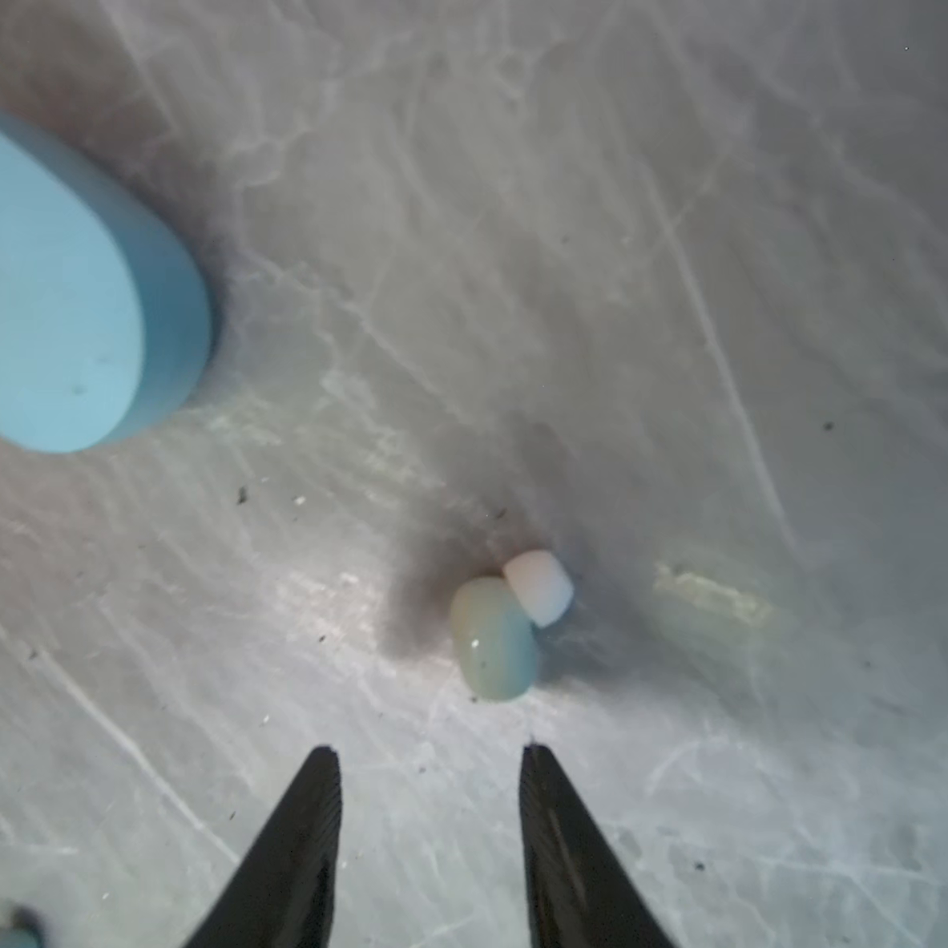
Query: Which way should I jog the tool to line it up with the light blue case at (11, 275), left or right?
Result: left
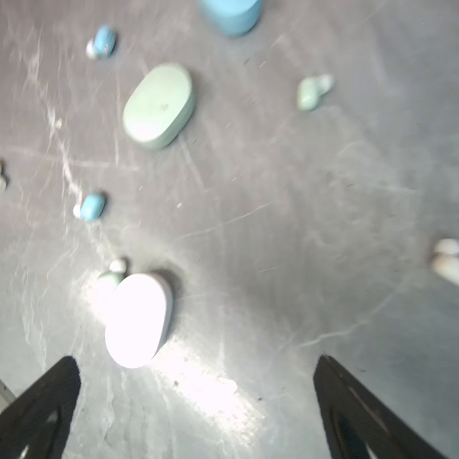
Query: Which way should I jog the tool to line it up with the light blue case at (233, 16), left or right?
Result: right
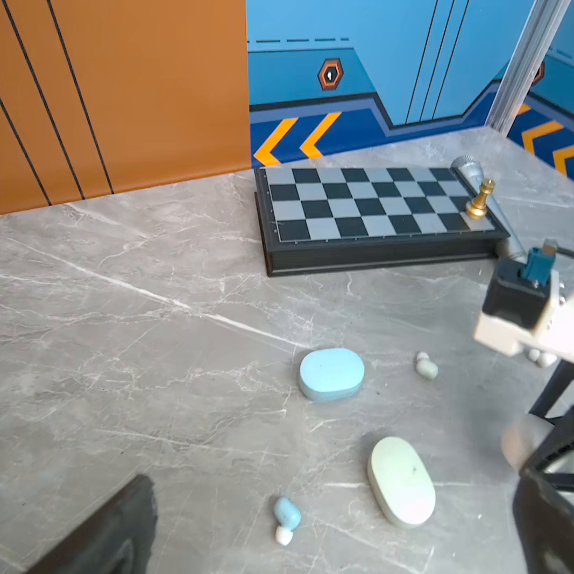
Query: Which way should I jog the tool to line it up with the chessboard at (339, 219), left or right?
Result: right
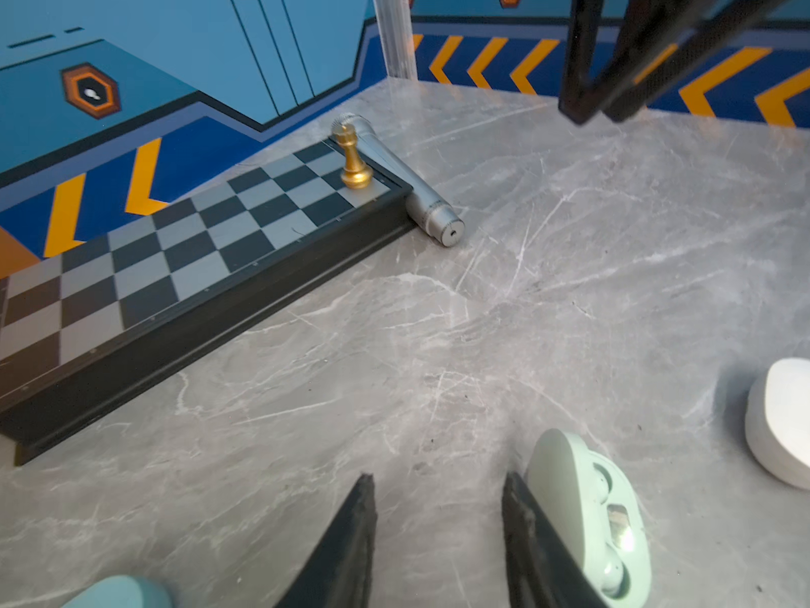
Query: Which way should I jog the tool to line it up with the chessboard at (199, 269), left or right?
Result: left
